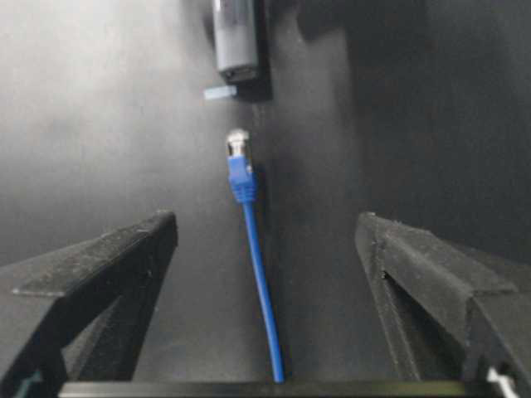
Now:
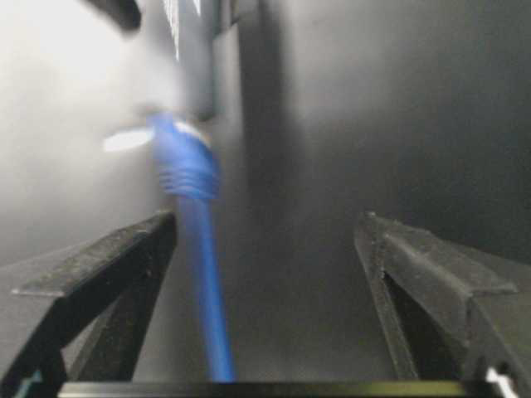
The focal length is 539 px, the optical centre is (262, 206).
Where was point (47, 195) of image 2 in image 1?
[140, 147]
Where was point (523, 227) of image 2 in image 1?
[529, 174]
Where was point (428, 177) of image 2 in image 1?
[451, 134]
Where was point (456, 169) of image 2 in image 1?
[474, 127]
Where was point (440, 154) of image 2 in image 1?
[461, 115]
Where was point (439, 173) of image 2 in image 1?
[460, 130]
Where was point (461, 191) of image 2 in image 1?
[478, 145]
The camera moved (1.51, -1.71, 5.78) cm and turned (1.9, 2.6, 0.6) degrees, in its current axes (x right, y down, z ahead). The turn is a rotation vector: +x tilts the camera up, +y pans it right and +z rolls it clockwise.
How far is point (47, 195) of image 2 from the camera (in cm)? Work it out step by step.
Same point in image 1: (140, 147)
Lens distortion: small
Corrected for the turn = (140, 147) rotated by (-1.9, -2.6, -0.6) degrees = (114, 166)
Parallax in x = 114 − 47 = 67 px
Pixels from centre = 114 − 262 = -148 px
Depth = (focal length × move right − pixels from centre × move ahead) ÷ parallax = (539 × 1.51 − (-148) × 5.78) ÷ 67 = (813.89 − (-855.44)) ÷ 67 = 1669.33 ÷ 67 = 24.9 cm
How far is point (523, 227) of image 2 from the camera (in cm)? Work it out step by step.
Same point in image 1: (529, 174)
Lens distortion: small
Corrected for the turn = (529, 174) rotated by (-1.9, -2.6, -0.6) degrees = (499, 190)
Parallax in y = 190 − 227 = -37 px
Pixels from centre = 190 − 206 = -16 px
Depth = (focal length × move down − pixels from centre × move ahead) ÷ parallax = (539 × (-1.71) − (-16) × 5.78) ÷ (-37) = (-921.69 − (-92.48)) ÷ (-37) = -829.21 ÷ (-37) = 22.4 cm
